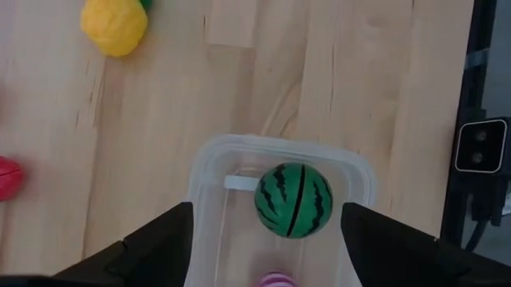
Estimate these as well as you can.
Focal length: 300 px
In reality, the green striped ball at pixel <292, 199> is 5.8 cm wide.
